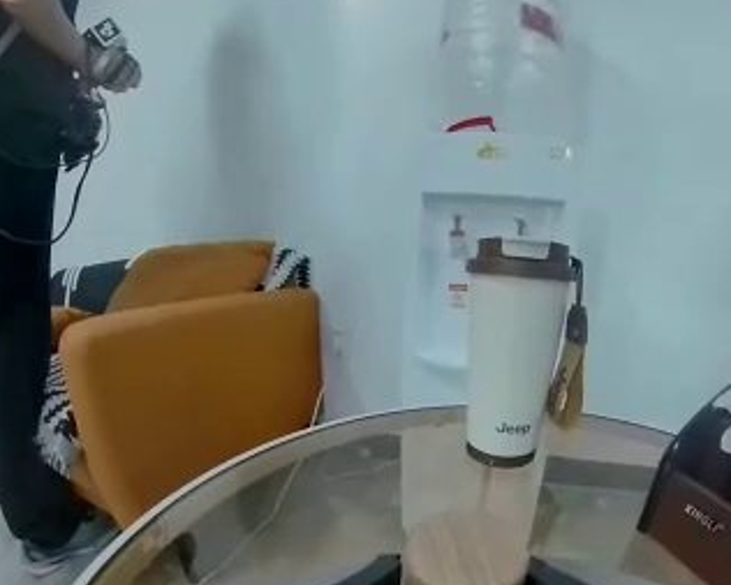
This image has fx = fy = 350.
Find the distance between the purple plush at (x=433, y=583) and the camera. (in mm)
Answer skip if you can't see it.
skip

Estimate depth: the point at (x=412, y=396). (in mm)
approximately 651mm

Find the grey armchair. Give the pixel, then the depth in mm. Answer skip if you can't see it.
skip

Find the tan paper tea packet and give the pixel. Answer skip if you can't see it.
skip

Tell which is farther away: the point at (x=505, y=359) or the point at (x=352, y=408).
the point at (x=352, y=408)

